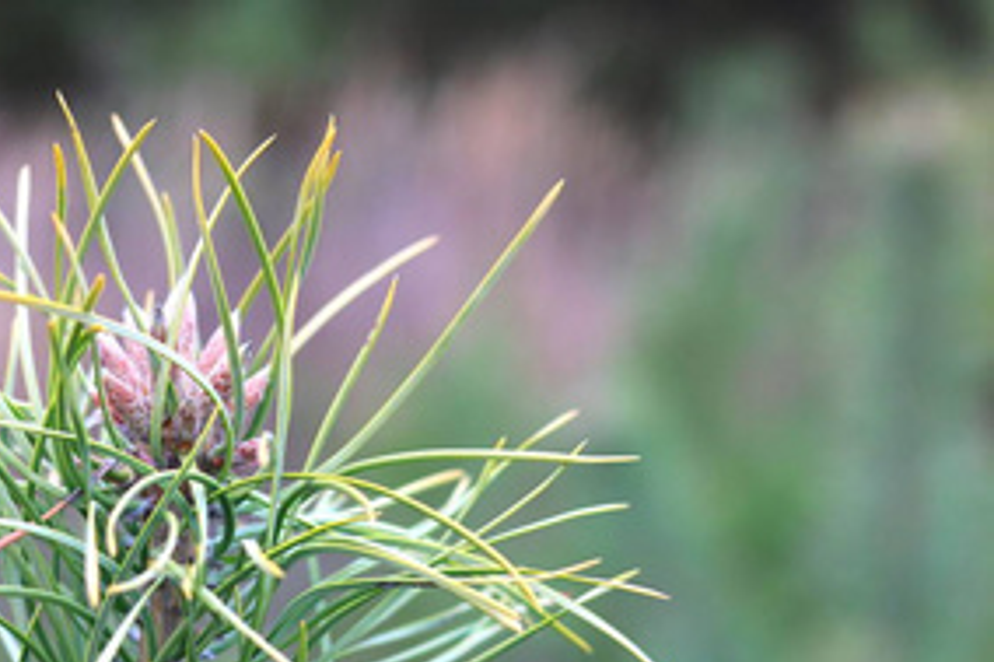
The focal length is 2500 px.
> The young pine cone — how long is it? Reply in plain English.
It's about 22 millimetres long.
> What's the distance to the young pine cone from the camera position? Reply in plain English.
That's 264 millimetres.
